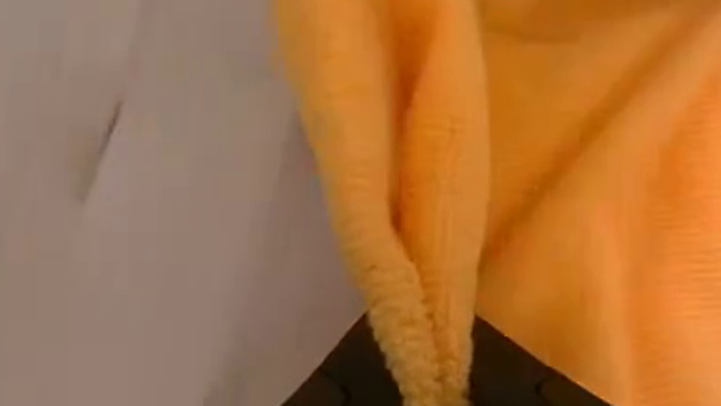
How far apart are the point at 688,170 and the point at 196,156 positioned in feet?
0.41

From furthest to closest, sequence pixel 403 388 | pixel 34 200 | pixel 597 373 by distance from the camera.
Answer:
pixel 34 200 > pixel 597 373 > pixel 403 388

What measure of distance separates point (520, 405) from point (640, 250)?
96mm

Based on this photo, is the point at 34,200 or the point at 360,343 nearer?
the point at 360,343

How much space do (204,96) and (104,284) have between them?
55 millimetres

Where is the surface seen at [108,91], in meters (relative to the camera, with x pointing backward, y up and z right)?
(-0.166, 0.030, -0.068)

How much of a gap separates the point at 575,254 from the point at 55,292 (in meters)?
0.13

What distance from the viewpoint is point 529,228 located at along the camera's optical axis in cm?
14.3

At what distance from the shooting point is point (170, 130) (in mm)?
163

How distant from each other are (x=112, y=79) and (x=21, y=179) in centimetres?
3.5

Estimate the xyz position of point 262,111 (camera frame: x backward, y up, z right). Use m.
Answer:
(-0.163, 0.024, -0.026)

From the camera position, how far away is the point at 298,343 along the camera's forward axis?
5.86 inches

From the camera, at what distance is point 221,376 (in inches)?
5.83

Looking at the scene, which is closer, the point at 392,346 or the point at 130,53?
the point at 392,346

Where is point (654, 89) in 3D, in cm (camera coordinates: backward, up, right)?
(-15.4, 2.9, 7.4)

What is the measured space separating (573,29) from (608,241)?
0.06 m

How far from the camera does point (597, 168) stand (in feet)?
0.49

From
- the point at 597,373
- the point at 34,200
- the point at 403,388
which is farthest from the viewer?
the point at 34,200

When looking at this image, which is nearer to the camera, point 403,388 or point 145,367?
point 403,388

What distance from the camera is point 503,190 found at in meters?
0.15

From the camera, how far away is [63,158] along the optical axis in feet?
0.53

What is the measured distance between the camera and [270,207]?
157 millimetres

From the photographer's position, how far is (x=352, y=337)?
8.6 centimetres
